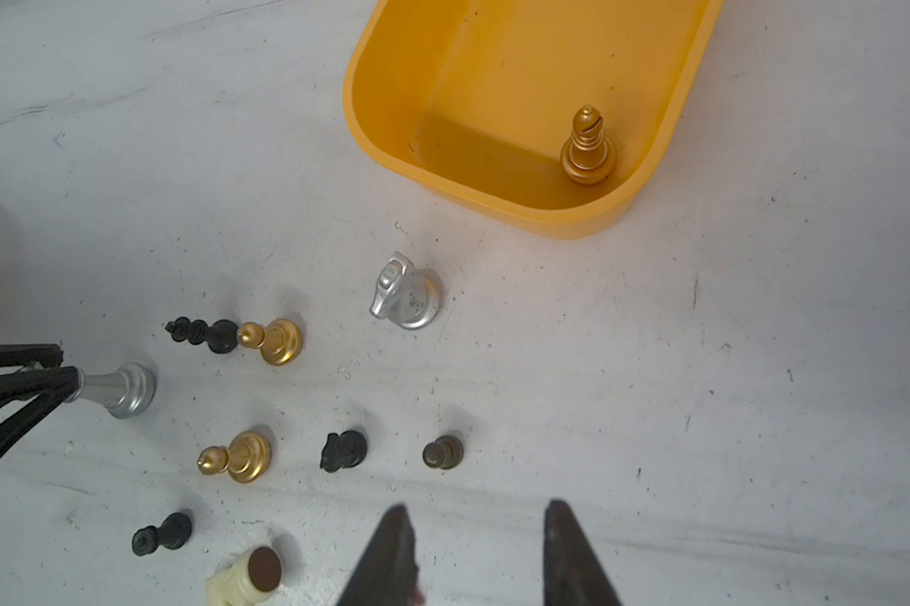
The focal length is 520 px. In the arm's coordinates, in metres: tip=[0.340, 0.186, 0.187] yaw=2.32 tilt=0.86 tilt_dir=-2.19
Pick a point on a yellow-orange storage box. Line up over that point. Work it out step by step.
Yellow-orange storage box: pixel (554, 15)
Going straight down, the gripper lands at: (554, 485)
Offset right in the picture ≈ 0.013 m
Offset up in the picture ≈ 0.250 m
Picture right, in the arm's axes = (cos(yaw), sin(yaw)) = (cos(2.32), sin(2.32)) = (-0.681, 0.732)
Picture up, in the arm's axes = (-sin(yaw), cos(yaw)) = (-0.732, -0.681)
Move = offset right × picture right + offset up × picture up = 0.013 × (-0.681, 0.732) + 0.250 × (-0.732, -0.681) = (-0.192, -0.161) m
Target = tip + move = (0.340, 0.186) + (-0.192, -0.161) = (0.148, 0.025) m
Distance to move = √((-0.192)² + (-0.161)²) = 0.251 m
Lined up before the move (within 0.02 m)? 0.251 ≥ 0.02, so no
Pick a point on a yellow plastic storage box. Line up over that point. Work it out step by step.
Yellow plastic storage box: pixel (515, 212)
Going straight down, the gripper lands at: (554, 485)
Offset right in the picture ≈ -0.006 m
Offset up in the picture ≈ 0.104 m
Picture right, in the arm's axes = (cos(yaw), sin(yaw)) = (cos(2.32), sin(2.32)) = (-0.681, 0.732)
Picture up, in the arm's axes = (-sin(yaw), cos(yaw)) = (-0.732, -0.681)
Move = offset right × picture right + offset up × picture up = -0.006 × (-0.681, 0.732) + 0.104 × (-0.732, -0.681) = (-0.072, -0.075) m
Target = tip + move = (0.340, 0.186) + (-0.072, -0.075) = (0.268, 0.111) m
Distance to move = √((-0.072)² + (-0.075)²) = 0.104 m
Lined up before the move (within 0.02 m)? 0.104 ≥ 0.02, so no
